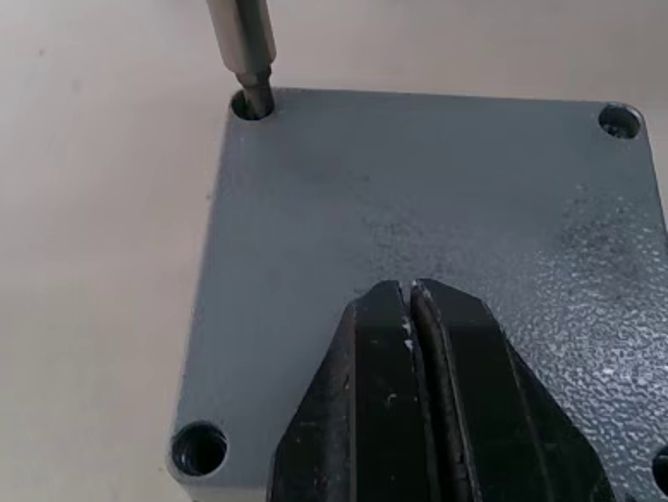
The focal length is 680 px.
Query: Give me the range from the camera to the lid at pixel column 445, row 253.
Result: 0.105 meters
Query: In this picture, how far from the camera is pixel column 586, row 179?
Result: 0.110 meters
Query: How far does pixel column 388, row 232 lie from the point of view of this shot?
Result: 0.106 meters
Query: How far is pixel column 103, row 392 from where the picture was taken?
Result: 0.134 meters
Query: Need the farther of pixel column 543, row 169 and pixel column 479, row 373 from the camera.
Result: pixel column 543, row 169
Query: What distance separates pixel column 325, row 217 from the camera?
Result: 0.107 meters
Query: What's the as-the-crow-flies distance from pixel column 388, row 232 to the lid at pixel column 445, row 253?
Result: 0.009 meters
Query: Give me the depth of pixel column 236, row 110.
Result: 0.116 meters
